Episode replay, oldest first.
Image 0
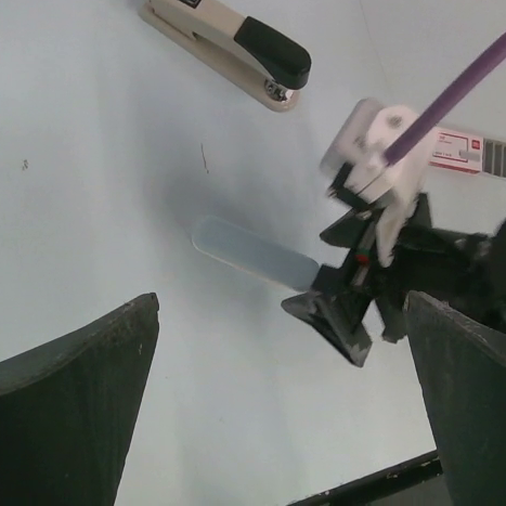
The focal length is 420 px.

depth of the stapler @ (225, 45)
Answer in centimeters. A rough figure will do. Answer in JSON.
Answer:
{"value_cm": 35}
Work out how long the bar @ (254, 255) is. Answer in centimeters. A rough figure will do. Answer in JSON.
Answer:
{"value_cm": 10}
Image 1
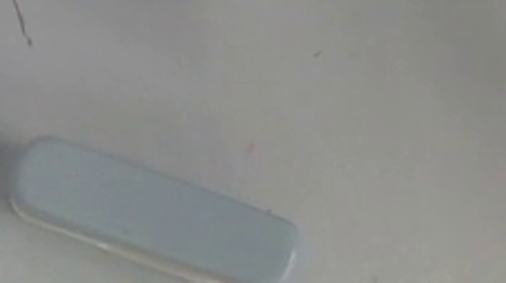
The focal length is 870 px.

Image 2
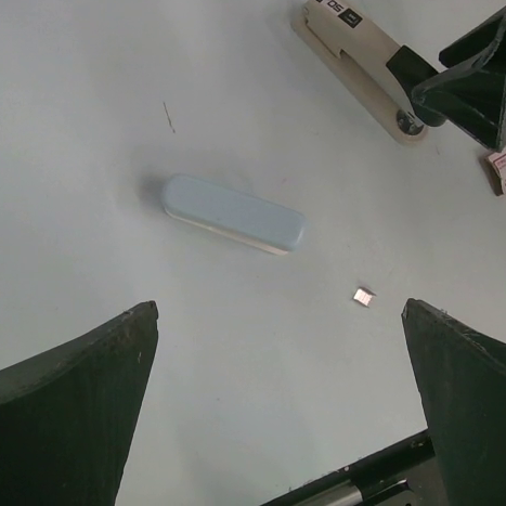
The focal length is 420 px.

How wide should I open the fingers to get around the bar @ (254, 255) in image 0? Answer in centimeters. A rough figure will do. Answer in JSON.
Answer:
{"value_cm": 3}
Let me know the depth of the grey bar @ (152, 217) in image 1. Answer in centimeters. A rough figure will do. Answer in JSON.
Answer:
{"value_cm": 30}
